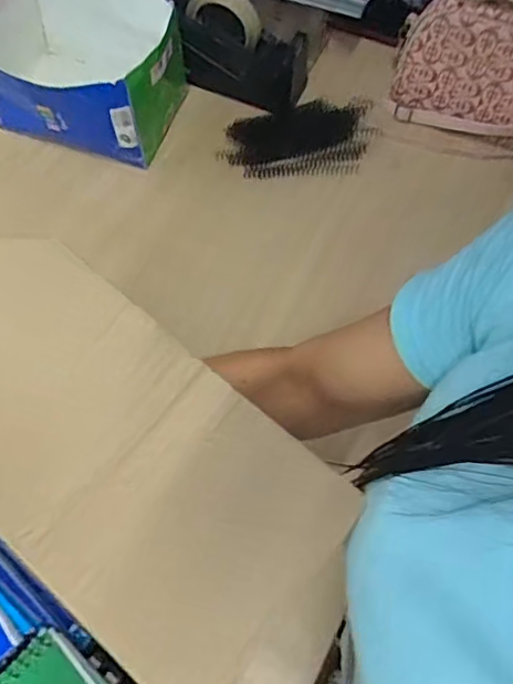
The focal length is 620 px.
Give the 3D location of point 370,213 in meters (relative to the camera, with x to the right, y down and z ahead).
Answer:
(0.166, -0.188, 0.906)

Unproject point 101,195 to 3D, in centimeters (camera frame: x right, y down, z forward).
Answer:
(-20.7, -19.6, 81.3)

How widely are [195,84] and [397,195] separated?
343 millimetres

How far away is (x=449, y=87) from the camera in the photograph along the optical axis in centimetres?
87.0

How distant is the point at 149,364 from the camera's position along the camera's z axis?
1.142 ft

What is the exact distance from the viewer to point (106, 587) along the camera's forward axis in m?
0.321

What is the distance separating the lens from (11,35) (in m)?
0.889

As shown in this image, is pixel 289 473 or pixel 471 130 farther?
pixel 471 130

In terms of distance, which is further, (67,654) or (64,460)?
(64,460)

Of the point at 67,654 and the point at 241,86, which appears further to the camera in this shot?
the point at 241,86

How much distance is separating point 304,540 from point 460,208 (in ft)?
2.347

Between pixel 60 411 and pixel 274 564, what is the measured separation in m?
0.143

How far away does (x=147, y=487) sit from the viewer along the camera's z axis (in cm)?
33.6

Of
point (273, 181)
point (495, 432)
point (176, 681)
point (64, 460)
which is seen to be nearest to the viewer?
point (495, 432)

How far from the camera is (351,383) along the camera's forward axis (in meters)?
0.385

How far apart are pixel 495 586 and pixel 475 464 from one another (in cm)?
4.7

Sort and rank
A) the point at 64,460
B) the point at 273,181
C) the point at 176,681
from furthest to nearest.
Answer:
1. the point at 273,181
2. the point at 64,460
3. the point at 176,681

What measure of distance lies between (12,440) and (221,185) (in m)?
0.576

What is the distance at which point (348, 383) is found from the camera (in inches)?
15.19

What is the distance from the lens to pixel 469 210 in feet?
3.018

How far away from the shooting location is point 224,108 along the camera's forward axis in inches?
36.51

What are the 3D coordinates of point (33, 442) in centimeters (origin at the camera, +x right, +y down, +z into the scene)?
(-12.4, 5.6, 34.2)

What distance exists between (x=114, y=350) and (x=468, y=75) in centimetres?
72.4
